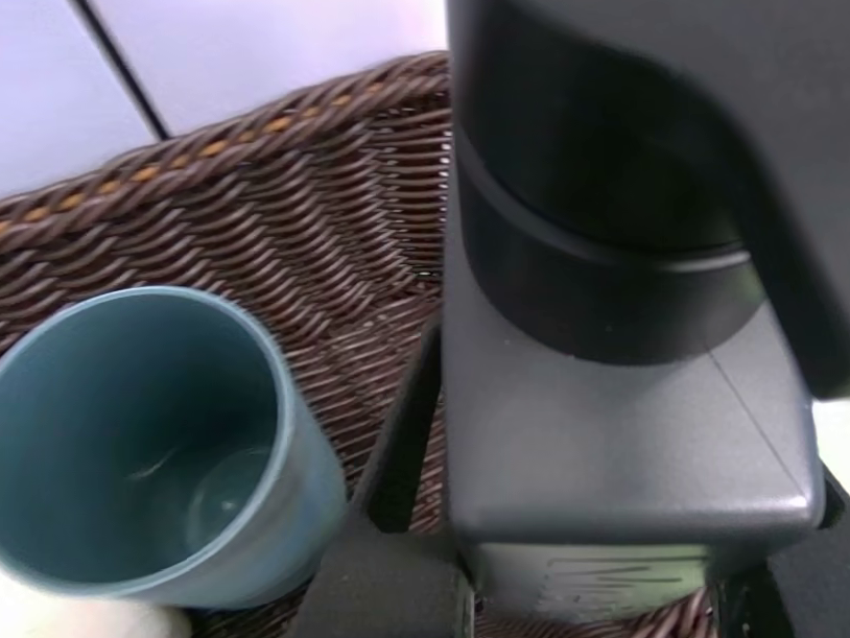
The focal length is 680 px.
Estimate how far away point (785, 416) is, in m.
0.07
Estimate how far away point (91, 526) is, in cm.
18.6
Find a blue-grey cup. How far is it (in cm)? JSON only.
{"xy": [147, 481], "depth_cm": 22.9}
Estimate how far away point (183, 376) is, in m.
0.20
